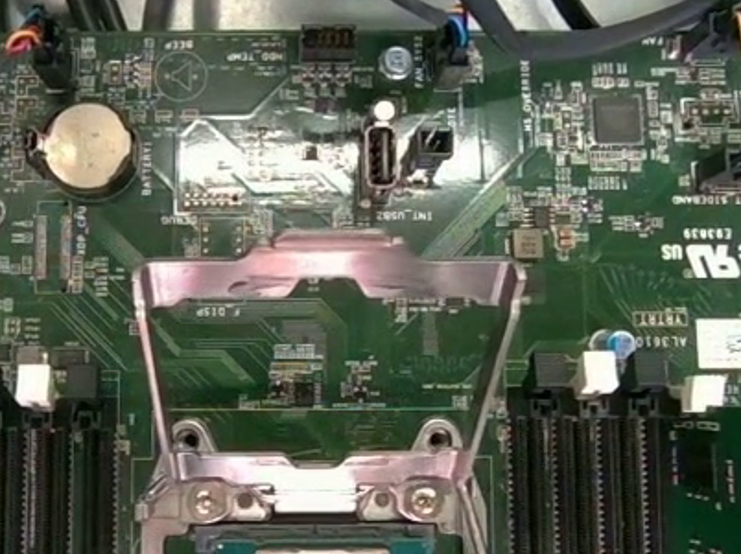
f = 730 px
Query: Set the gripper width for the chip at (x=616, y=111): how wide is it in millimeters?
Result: 11
